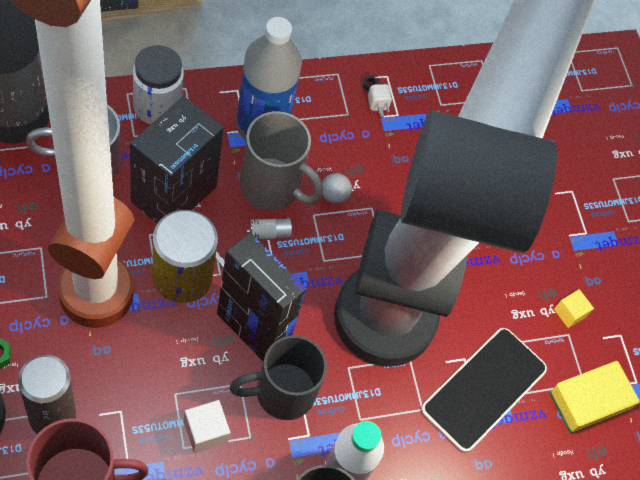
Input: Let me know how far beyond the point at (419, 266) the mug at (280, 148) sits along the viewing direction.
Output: about 0.34 m
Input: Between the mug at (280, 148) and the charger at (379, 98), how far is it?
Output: about 0.16 m
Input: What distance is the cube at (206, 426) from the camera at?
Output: about 1.29 m
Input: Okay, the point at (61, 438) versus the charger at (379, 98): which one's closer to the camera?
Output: the point at (61, 438)
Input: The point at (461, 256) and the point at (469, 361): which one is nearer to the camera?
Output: the point at (461, 256)
